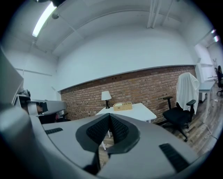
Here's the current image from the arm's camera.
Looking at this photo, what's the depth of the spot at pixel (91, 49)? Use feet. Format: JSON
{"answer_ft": 4.1}
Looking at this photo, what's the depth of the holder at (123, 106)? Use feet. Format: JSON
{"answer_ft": 2.6}
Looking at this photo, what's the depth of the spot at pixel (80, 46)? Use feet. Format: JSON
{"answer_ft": 4.5}
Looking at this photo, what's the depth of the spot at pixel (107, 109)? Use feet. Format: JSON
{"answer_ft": 3.2}
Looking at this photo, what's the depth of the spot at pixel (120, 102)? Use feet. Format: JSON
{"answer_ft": 3.8}
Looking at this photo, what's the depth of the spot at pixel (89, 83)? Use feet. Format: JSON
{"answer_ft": 4.5}
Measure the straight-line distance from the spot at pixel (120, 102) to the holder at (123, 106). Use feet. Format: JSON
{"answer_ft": 1.2}
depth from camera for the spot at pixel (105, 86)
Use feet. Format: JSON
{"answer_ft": 4.1}
